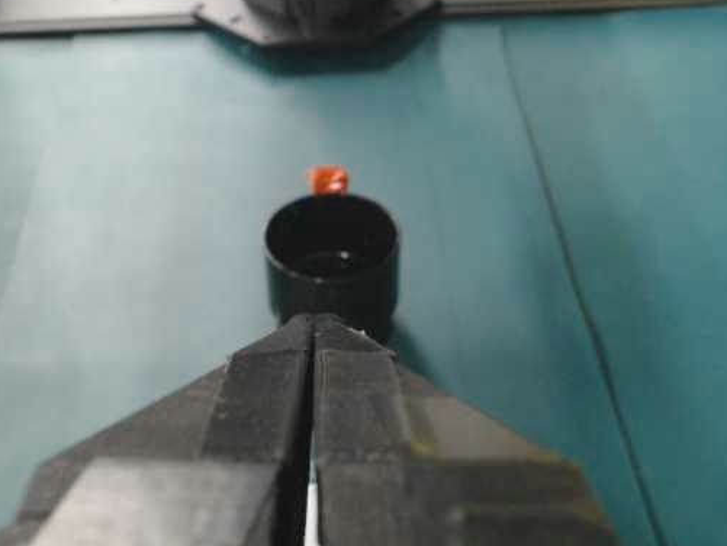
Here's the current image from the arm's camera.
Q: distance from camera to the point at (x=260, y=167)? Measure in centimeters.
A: 63.8
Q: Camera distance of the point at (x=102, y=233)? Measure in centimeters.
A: 58.5
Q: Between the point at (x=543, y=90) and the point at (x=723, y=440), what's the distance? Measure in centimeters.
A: 34.9
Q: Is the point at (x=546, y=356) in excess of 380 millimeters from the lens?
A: Yes.
